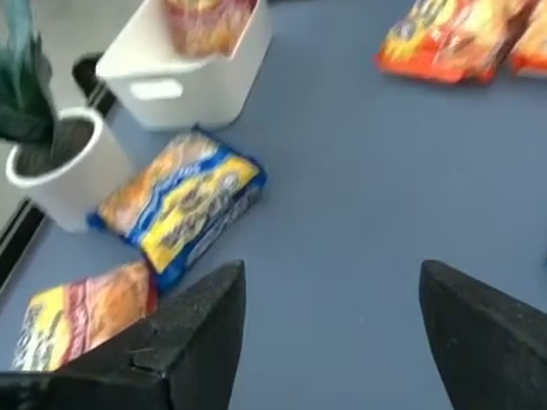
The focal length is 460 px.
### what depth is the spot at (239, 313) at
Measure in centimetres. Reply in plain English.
The z-distance from the camera to the spot at (239, 313) is 9.8 centimetres.

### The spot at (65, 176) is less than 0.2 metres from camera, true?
No

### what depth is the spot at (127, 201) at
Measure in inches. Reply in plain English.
The range from the camera to the spot at (127, 201) is 16.2 inches.

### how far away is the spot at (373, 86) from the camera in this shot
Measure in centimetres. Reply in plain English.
From where the picture was taken, the spot at (373, 86) is about 45.5 centimetres away.

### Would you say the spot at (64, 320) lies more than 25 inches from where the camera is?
No

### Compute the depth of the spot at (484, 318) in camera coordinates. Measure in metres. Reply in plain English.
In camera coordinates, the spot at (484, 318) has a depth of 0.076 metres.

